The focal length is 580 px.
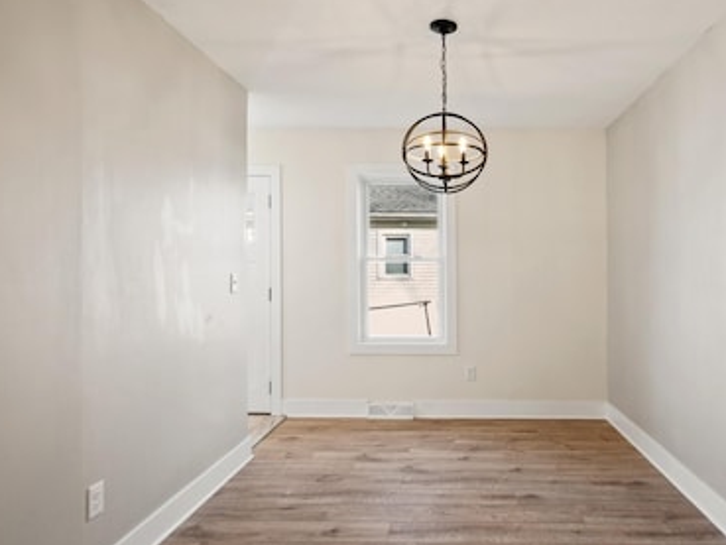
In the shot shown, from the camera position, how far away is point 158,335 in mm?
2948

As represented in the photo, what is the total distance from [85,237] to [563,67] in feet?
8.88

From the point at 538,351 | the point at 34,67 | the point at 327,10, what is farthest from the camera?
the point at 538,351

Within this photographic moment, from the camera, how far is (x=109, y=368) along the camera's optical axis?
255 cm

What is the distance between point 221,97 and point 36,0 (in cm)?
155

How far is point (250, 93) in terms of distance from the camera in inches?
167

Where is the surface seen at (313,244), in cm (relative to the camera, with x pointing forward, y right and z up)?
(525, -40, 24)

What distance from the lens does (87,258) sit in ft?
7.98

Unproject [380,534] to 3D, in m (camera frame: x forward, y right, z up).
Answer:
(2.81, 0.10, -1.26)

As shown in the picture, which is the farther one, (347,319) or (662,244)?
(347,319)

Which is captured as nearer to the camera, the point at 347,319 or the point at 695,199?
the point at 695,199

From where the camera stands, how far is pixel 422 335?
5.21 meters

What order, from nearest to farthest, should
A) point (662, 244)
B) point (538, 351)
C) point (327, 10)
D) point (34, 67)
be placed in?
point (34, 67) → point (327, 10) → point (662, 244) → point (538, 351)

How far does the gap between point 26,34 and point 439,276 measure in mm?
3608

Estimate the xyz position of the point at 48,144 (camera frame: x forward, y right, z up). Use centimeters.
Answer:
(222, -108, 44)

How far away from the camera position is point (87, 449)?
2418 millimetres

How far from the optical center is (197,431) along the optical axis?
3.33 meters

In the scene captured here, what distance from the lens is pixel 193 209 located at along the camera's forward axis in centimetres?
335

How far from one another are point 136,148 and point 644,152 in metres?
3.18

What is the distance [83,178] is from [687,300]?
9.94ft

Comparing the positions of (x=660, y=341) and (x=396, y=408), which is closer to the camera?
(x=660, y=341)

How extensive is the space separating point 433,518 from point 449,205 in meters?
2.86

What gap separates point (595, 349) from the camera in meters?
4.85
